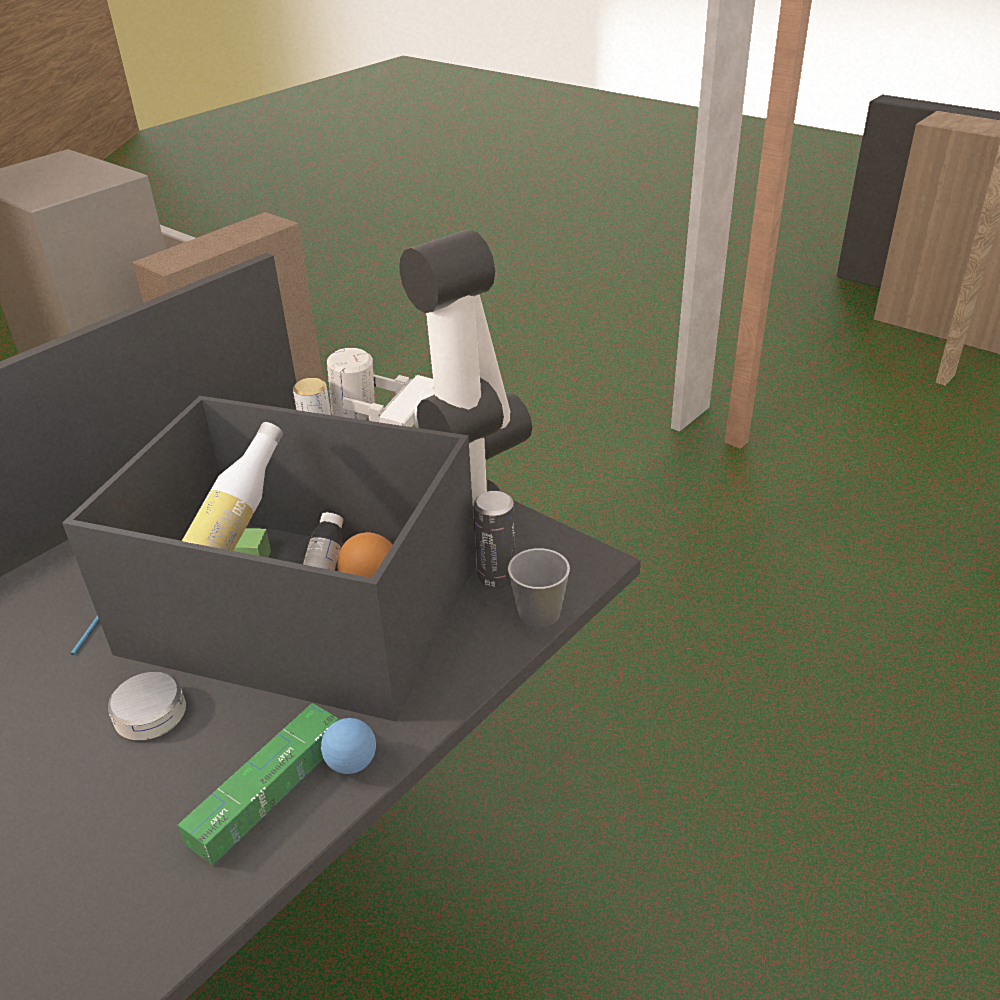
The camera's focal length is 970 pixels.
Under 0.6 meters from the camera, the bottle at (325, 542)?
No.
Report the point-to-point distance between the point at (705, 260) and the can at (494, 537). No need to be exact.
Around 1.6 meters.
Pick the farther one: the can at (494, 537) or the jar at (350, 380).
Probably the jar.
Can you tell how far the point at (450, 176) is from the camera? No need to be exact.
It's about 4.8 meters away.
